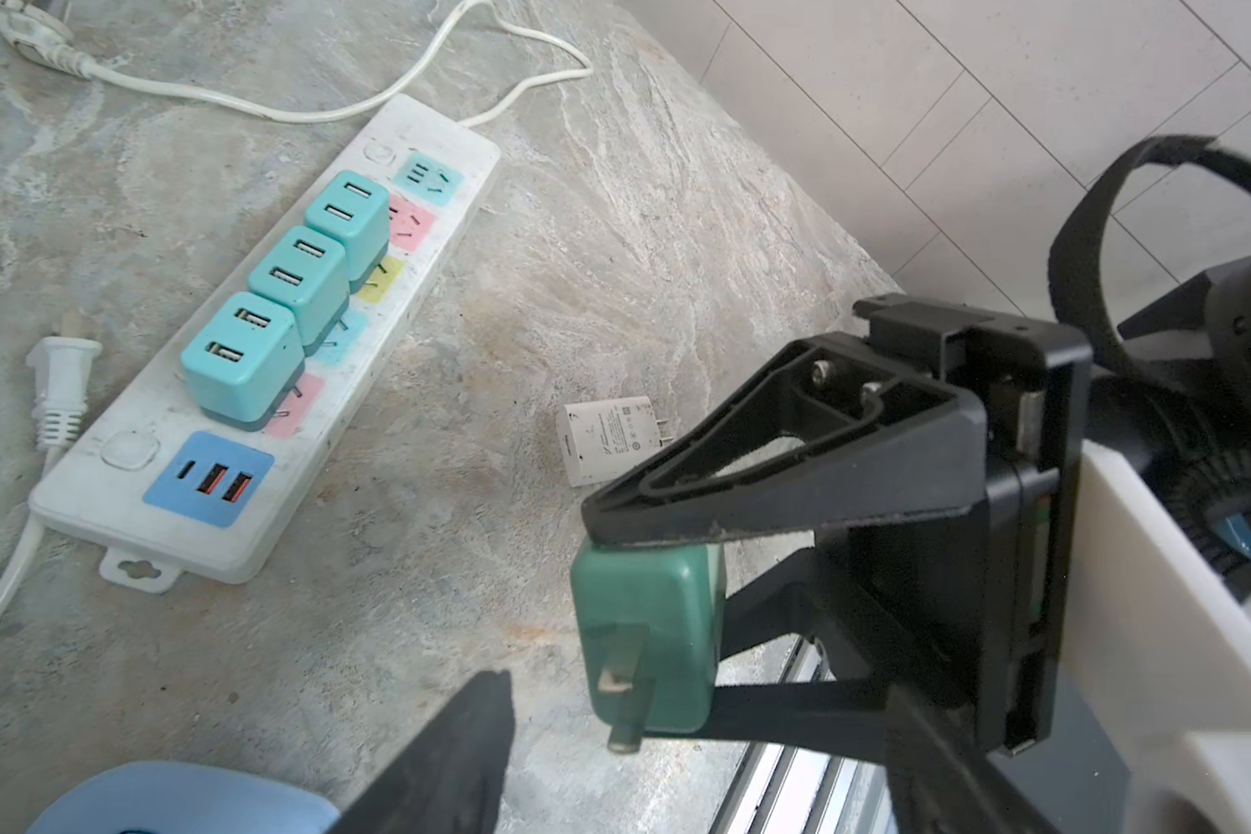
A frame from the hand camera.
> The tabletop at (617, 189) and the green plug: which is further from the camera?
the tabletop
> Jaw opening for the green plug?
~0.030 metres
